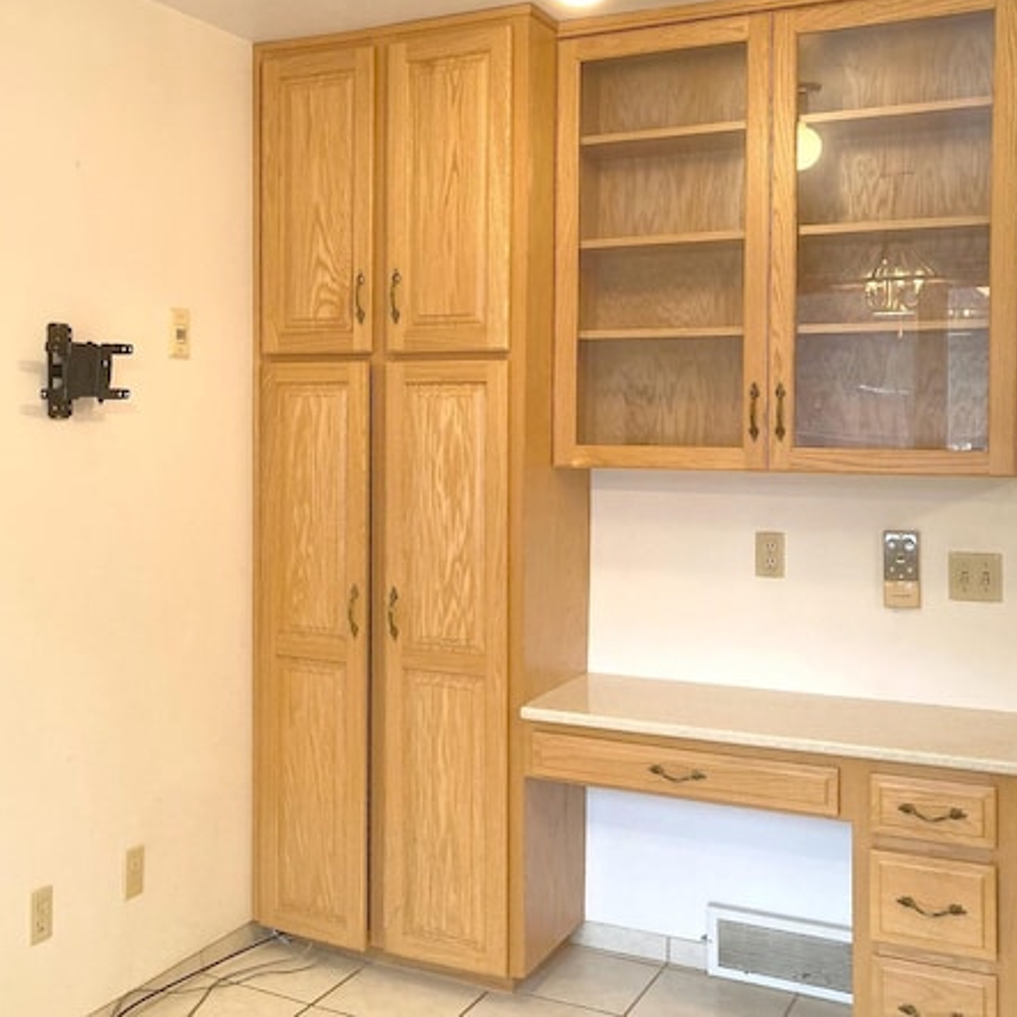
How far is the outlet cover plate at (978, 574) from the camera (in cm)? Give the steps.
Opposite edges: (948, 577), (1002, 577)
Actual size: about 12.9 cm
Apparent size = 1002 - 948 = 54 px
Focal length: about 1350 px
Distance from the camera = focal length * actual size / apparent size = 1350 * 12.9 / 54 = 322.5 cm
